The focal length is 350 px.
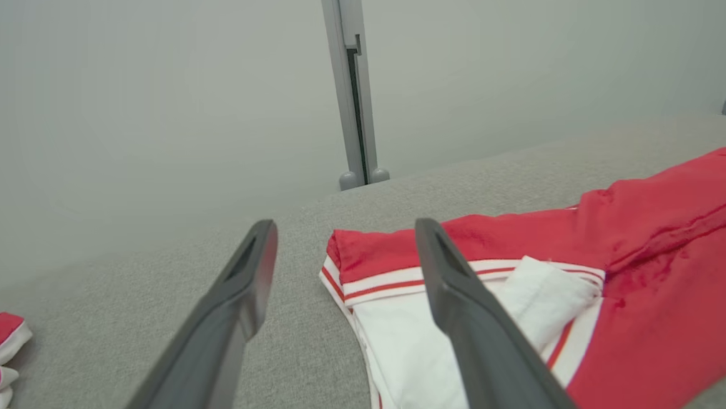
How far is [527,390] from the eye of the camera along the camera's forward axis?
5.7cm

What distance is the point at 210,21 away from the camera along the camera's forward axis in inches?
21.13

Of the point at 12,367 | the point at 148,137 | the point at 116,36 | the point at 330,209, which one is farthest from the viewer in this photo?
the point at 148,137

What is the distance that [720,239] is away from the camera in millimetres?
225

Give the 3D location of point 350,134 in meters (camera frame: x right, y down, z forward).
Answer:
(-0.025, -0.139, 0.693)

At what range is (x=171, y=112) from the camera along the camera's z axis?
0.583m

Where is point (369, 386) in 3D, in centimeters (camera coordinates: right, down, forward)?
(0.3, 10.3, 19.5)

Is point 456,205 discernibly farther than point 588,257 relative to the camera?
Yes

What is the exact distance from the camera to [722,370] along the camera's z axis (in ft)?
0.565

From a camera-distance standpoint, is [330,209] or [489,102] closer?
[330,209]

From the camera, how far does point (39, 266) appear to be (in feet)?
2.109

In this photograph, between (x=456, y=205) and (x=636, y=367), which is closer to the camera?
(x=636, y=367)

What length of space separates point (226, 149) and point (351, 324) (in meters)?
0.511

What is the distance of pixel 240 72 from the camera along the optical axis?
1.919ft

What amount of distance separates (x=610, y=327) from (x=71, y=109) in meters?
0.738

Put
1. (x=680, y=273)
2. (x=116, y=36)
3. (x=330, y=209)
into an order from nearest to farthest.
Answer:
(x=680, y=273), (x=330, y=209), (x=116, y=36)

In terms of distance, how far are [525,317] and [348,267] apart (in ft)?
0.379

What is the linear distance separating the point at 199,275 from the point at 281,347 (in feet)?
0.405

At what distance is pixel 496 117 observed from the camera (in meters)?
0.737

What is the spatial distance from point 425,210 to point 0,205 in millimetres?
742

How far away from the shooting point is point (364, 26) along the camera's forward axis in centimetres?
59.1

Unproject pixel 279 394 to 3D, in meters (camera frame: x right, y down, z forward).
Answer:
(-0.048, 0.109, 0.196)

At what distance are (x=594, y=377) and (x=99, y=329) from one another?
332 millimetres
